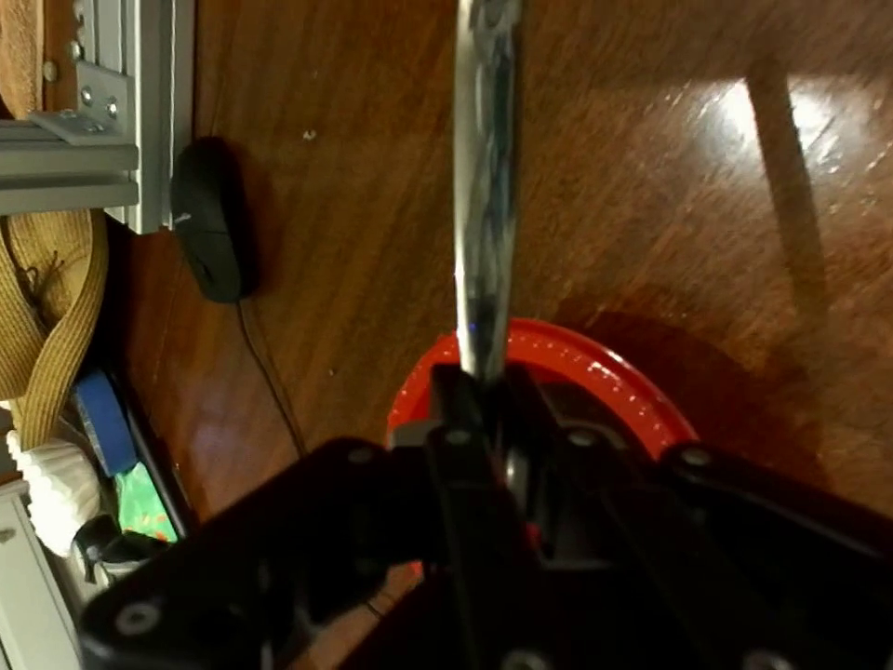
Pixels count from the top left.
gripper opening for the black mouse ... 4.9 cm.
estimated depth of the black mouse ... 41.7 cm.
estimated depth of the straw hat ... 55.3 cm.
